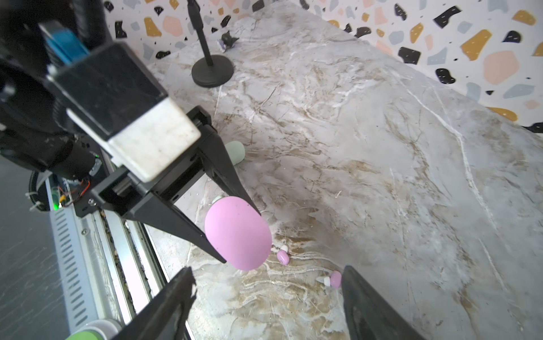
<question>hey which is further back, the surface at <335, 105> or the surface at <256, 318></question>
<answer>The surface at <335, 105></answer>
<question>How far is the surface at <254, 28> from me, looking through this camera? (in cm)</question>
<answer>Approx. 62.5 centimeters</answer>
<question>is the surface at <310, 26> more distant from the lens than the surface at <432, 191>
(Y/N)</question>
<answer>Y</answer>
<question>What's the camera depth reading for the surface at <398, 192>? (in cm)</question>
<answer>Approx. 34.7 centimeters</answer>
<question>Measure the straight-line distance from the surface at <310, 26> to the surface at <256, 272>. (in cm)</question>
<answer>Approx. 67.5 centimeters</answer>
<question>Estimate the camera's range to the surface at <256, 272>. (in cm)</question>
<answer>Approx. 30.1 centimeters</answer>
